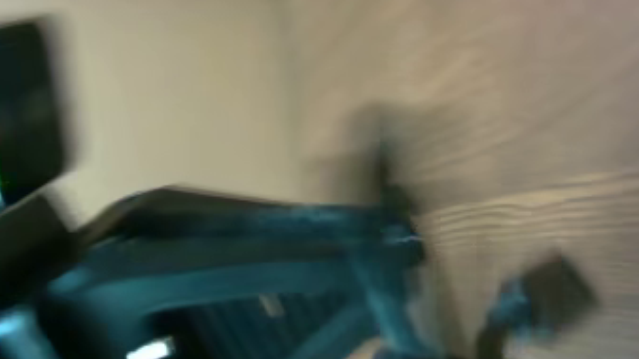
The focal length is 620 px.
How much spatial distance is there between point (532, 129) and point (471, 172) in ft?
0.263

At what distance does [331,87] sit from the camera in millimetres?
810

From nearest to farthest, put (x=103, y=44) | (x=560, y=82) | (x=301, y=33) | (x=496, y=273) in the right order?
1. (x=560, y=82)
2. (x=496, y=273)
3. (x=103, y=44)
4. (x=301, y=33)

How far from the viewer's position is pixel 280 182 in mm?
933

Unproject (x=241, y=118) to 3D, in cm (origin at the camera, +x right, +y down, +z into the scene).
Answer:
(-11.9, -9.1, 92.1)

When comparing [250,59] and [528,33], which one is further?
[250,59]

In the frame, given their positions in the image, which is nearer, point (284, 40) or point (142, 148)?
point (142, 148)

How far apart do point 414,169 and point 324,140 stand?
0.255 meters

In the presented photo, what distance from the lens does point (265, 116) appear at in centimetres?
93.6

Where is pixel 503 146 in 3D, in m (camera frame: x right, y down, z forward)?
(0.134, -0.023, 0.474)

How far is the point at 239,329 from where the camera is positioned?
0.510ft

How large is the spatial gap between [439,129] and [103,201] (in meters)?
0.491

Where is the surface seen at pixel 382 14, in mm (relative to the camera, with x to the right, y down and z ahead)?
(63, -169, 661)

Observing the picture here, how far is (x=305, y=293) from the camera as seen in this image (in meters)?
0.150

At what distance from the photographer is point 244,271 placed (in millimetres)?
145

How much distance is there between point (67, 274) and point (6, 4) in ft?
2.643

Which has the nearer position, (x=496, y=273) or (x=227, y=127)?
(x=496, y=273)

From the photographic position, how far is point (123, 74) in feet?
2.822

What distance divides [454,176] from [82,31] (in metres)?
0.578

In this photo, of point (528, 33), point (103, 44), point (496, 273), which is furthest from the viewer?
point (103, 44)

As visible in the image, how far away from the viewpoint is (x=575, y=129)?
405 mm

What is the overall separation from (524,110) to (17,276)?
37.1cm

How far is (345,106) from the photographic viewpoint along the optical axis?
769 mm
